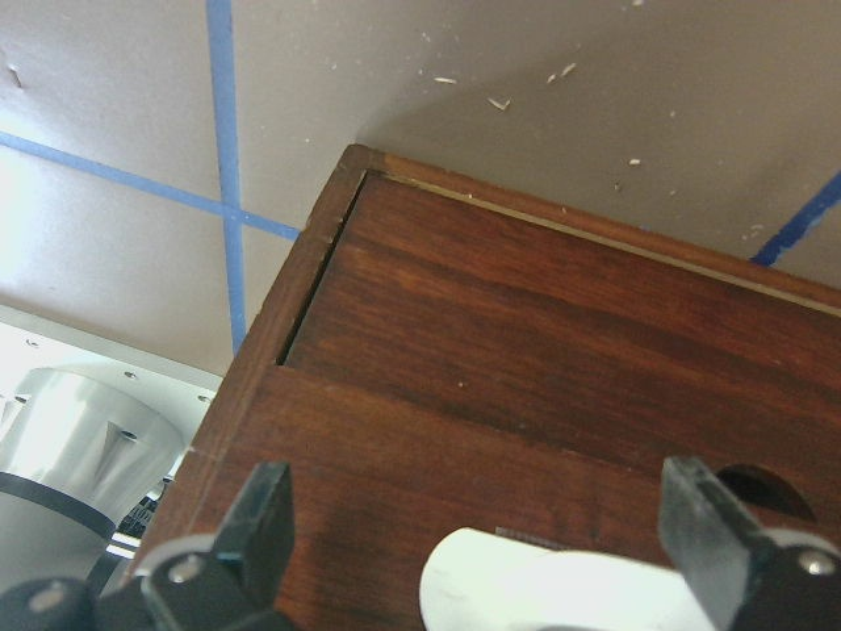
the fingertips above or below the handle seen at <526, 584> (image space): above
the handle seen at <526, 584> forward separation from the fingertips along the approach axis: 0.6 cm
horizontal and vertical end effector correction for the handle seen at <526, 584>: right: 1.5 cm / down: 3.9 cm
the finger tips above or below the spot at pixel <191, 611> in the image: above
